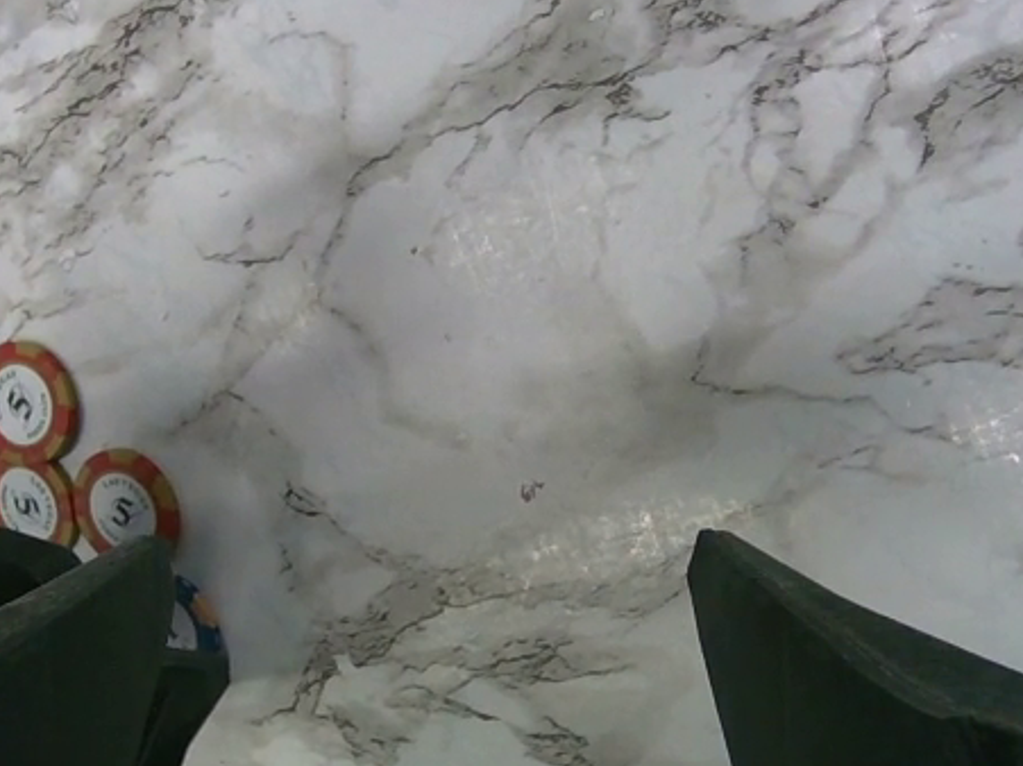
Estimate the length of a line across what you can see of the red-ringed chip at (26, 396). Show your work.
Actual size: about 3.8 cm
Edges: (26, 343), (26, 461)
Apparent size = 461 - 343 = 118 px
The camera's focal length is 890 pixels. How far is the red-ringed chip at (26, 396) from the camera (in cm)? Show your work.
Distance = focal length * actual size / apparent size = 890 * 3.8 / 118 = 28.7 cm
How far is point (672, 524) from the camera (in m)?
0.22
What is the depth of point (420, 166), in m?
0.22
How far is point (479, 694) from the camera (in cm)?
24.9
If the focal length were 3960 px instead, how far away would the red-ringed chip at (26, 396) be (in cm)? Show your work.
Distance = focal length * actual size / apparent size = 3960 * 3.8 / 118 = 127.5 cm
